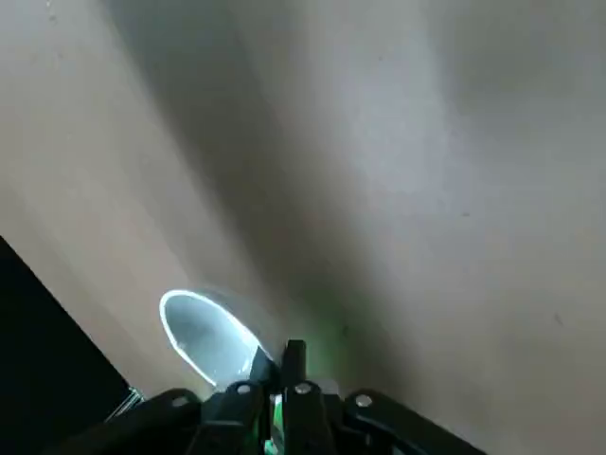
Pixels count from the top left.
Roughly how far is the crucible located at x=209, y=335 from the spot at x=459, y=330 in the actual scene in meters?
Approx. 0.237 m.
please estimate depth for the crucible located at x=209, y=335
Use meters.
Approx. 0.169 m.
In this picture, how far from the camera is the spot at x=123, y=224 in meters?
Approx. 0.534 m.
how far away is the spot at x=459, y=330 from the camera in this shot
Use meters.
Approx. 0.319 m.
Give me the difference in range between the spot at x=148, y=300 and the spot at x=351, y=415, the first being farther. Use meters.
Approx. 0.554 m.
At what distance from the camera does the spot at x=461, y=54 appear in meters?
Approx. 0.205 m.
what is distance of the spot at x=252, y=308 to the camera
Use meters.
Approx. 0.153 m.
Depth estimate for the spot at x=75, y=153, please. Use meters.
Approx. 0.492 m.
